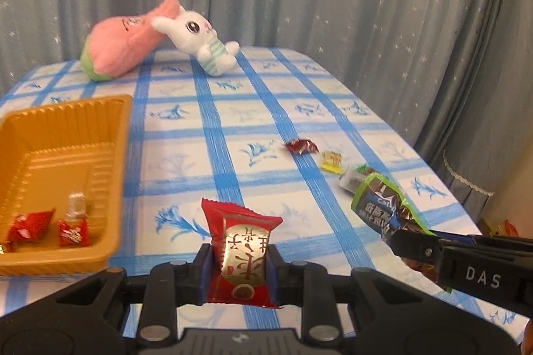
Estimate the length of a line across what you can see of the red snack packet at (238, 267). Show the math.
True size ≈ 5.1 cm
Opposite edges: (236, 304), (242, 206)
Apparent size = √((242 − 236)² + (304 − 206)²) = 98 px
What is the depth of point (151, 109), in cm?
46.8
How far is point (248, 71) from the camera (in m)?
0.64
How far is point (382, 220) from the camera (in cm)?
20.8
